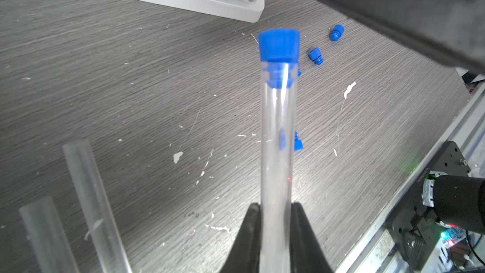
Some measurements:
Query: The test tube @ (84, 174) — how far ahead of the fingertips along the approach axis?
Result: 5.3 cm
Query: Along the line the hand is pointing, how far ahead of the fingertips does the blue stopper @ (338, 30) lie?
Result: 24.1 cm
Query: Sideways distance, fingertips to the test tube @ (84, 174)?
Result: Left by 15.3 cm
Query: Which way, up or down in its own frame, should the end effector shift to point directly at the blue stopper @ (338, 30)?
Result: Up
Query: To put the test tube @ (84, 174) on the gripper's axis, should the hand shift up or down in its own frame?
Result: Down
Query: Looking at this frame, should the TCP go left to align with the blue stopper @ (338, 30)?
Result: No
